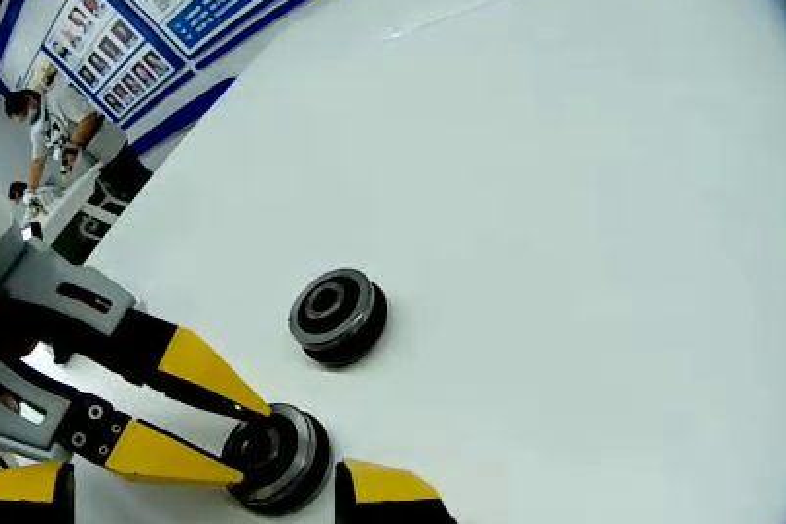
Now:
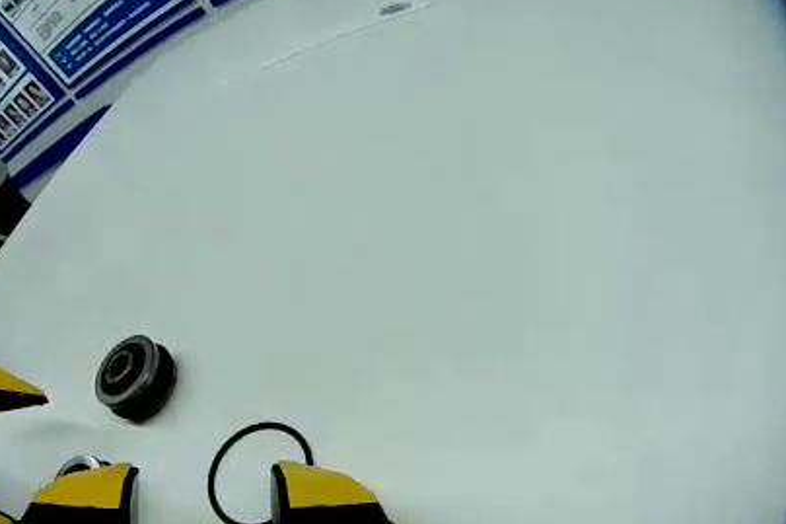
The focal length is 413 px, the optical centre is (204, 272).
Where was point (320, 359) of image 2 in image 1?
[553, 298]
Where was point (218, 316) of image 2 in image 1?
[429, 255]
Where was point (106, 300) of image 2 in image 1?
[278, 243]
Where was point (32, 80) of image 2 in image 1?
[150, 50]
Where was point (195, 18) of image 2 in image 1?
out of view
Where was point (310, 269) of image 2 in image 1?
[526, 210]
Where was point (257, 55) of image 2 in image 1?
[406, 18]
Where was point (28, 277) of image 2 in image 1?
[170, 226]
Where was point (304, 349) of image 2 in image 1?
[535, 288]
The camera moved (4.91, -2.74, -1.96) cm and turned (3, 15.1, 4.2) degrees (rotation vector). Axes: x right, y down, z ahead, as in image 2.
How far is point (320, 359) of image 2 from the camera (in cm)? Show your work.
In image 1: (553, 298)
Lens distortion: too large to triangulate
Depth: about 16.2 cm
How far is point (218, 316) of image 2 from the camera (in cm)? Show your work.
In image 1: (429, 255)
Lens distortion: too large to triangulate
Depth: about 21.7 cm
